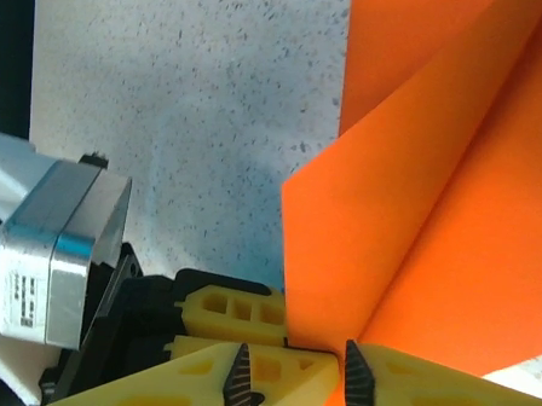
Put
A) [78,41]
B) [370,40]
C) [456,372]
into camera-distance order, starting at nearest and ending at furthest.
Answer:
[456,372], [370,40], [78,41]

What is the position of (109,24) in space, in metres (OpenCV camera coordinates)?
(-0.133, -0.147, 0.391)

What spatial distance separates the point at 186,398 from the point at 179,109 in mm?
250

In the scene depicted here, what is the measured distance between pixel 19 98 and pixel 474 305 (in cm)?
65.3

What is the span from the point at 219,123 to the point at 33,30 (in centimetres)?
48.8

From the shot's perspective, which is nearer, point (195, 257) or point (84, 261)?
point (84, 261)

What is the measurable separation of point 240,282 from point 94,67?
1.000 ft

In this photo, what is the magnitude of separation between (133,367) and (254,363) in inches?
1.61

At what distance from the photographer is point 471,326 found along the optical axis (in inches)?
5.81

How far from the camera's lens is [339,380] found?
0.588 feet

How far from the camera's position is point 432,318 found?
0.158m

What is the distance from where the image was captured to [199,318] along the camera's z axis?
0.587ft

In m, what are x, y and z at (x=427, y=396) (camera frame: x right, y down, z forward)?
(0.023, 0.028, 0.069)

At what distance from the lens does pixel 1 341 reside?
0.139 metres

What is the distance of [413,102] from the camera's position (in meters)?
0.126

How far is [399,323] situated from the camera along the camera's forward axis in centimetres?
16.7

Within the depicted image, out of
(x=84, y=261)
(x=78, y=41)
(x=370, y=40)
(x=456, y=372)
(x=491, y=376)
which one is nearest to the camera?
(x=456, y=372)

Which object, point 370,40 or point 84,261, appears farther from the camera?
point 370,40

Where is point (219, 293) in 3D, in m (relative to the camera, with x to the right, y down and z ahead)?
(-0.021, 0.036, 0.193)

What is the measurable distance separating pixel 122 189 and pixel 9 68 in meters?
0.585

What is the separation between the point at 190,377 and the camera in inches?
2.96

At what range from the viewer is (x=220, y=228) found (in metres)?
0.266
